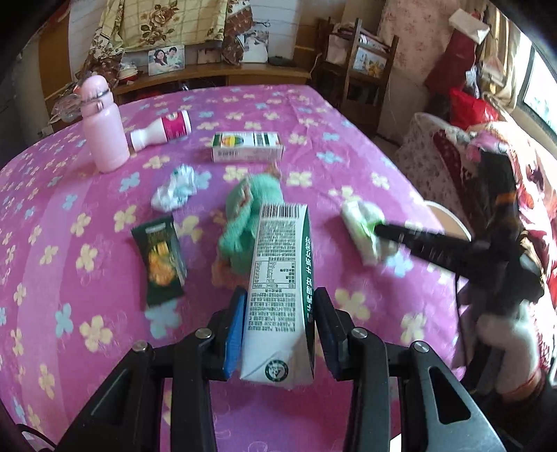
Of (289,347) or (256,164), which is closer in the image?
(289,347)

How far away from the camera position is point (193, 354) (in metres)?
0.063

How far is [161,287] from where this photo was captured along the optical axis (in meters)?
0.164

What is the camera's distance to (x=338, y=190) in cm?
29.1

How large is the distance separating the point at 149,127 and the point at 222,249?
290mm

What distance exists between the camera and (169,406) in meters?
0.116

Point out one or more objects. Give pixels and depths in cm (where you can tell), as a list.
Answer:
- teal knitted cloth (247,212): 18.6 cm
- dark snack wrapper (160,259): 17.4 cm
- crumpled white wrapper (176,188): 21.3 cm
- small carton box (247,148): 28.5 cm
- pink flowered tablecloth (87,278)
- pink flask (104,129)

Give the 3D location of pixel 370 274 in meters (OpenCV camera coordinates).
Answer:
(0.101, 0.039, 0.216)

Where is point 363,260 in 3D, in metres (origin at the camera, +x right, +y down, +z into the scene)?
(0.094, 0.024, 0.222)

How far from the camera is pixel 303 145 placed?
355 mm

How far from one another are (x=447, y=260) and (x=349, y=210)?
138mm

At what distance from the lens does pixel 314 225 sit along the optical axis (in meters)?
0.247

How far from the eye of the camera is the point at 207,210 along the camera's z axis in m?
0.239

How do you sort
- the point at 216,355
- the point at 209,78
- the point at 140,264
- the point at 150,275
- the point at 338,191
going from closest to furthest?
the point at 216,355 → the point at 150,275 → the point at 140,264 → the point at 338,191 → the point at 209,78

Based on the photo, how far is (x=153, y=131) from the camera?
28.5 centimetres

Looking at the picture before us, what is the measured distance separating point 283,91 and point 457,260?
68.5cm

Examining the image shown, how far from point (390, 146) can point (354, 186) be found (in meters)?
1.520

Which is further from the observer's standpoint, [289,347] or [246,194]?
[246,194]
